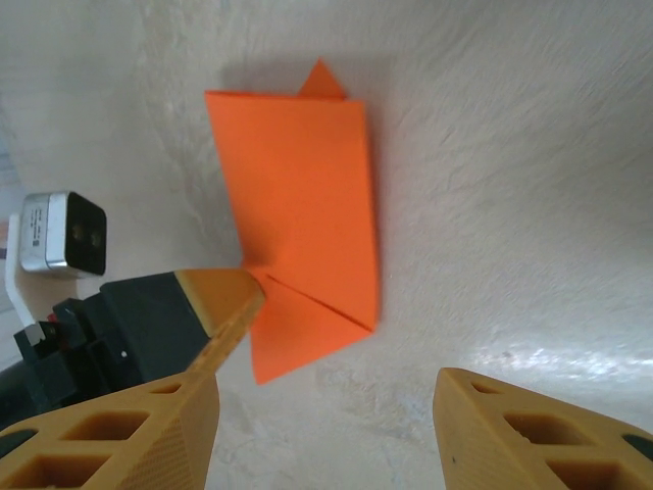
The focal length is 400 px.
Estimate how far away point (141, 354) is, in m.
0.176
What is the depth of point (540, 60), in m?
0.106
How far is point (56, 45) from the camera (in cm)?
33.1
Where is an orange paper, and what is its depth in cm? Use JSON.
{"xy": [293, 152], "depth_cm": 17.2}
